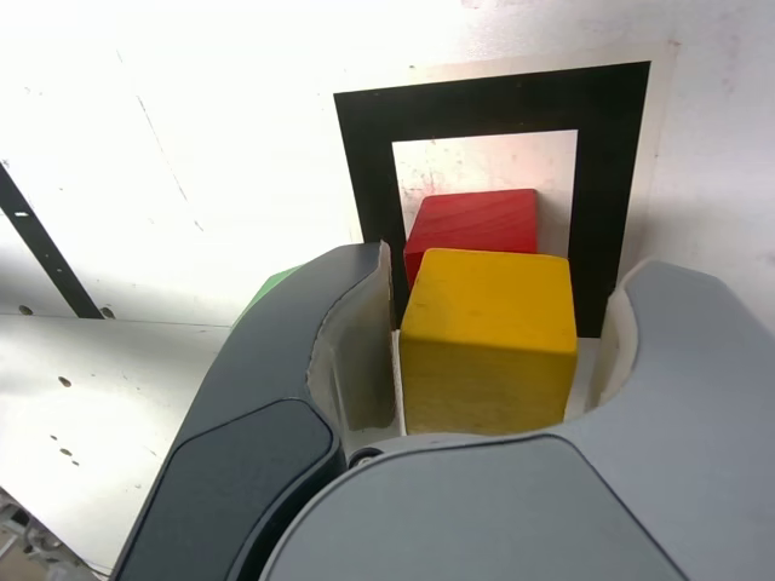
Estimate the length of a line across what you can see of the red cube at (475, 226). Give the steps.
Real size ≈ 4.6 cm
Endpoints: (406, 247), (538, 207)
Size in pixels = √((538 − 406)² + (247 − 207)²) = 138 px
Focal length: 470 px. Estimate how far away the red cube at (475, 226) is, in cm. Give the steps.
Depth = focal length × real size / size in pixels = 470 × 4.6 / 138 = 15.7 cm
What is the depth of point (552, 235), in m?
0.174
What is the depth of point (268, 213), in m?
0.199
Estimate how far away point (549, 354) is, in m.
0.104
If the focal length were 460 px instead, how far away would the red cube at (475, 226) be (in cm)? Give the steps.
Depth = focal length × real size / size in pixels = 460 × 4.6 / 138 = 15.3 cm
